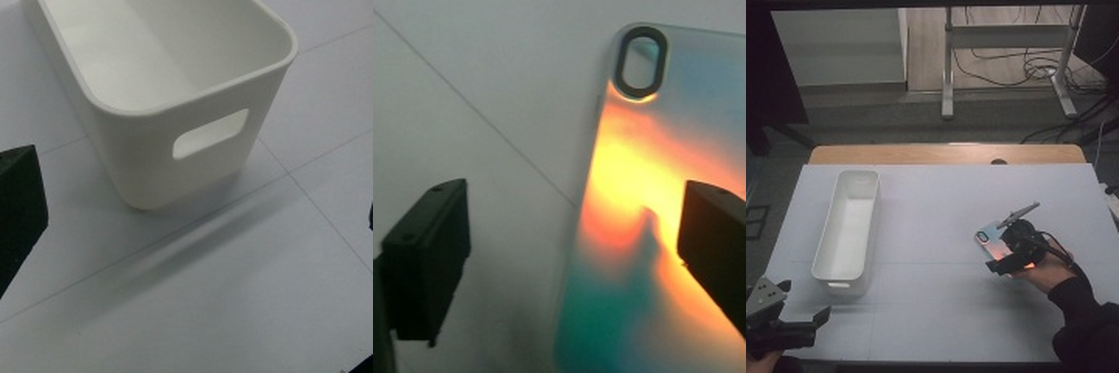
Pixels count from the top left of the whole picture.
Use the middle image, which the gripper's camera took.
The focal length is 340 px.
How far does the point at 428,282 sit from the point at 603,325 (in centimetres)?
8.4

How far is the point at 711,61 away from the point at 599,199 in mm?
79

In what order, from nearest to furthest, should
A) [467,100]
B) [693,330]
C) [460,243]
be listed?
[460,243] < [693,330] < [467,100]

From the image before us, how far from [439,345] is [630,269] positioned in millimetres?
81

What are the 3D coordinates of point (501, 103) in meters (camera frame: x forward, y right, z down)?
(0.149, -0.026, -0.037)

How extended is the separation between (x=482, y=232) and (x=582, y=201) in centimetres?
4.3

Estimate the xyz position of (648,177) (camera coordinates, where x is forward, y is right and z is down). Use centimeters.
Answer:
(13.9, 3.6, -0.3)

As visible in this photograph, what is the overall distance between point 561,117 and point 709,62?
0.068 meters

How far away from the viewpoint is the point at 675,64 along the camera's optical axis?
0.149 m

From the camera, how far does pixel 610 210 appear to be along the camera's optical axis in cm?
13.7

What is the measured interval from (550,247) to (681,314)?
56 millimetres

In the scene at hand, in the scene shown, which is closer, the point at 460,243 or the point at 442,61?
the point at 460,243

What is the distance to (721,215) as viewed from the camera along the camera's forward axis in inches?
3.18

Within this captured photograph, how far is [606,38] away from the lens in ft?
0.504

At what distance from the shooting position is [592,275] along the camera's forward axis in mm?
134

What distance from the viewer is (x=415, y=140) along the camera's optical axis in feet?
0.484

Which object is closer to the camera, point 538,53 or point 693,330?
point 693,330

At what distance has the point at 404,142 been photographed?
0.485 feet

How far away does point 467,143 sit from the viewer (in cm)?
14.6

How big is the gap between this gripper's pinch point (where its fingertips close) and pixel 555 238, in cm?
3.0

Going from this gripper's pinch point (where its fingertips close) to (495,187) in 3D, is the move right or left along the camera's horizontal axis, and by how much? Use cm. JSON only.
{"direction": "left", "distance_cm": 3.1}

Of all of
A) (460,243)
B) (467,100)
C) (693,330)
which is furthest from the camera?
(467,100)

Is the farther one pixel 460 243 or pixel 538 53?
pixel 538 53

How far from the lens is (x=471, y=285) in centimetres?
13.5

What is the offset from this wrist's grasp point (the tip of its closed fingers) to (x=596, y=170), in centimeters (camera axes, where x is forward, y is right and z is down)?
(2.7, 1.1, -1.3)

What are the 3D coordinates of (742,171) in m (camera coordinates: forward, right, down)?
(0.140, 0.074, -0.006)

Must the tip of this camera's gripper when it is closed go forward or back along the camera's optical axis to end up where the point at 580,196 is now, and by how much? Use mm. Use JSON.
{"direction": "forward", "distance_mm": 28}
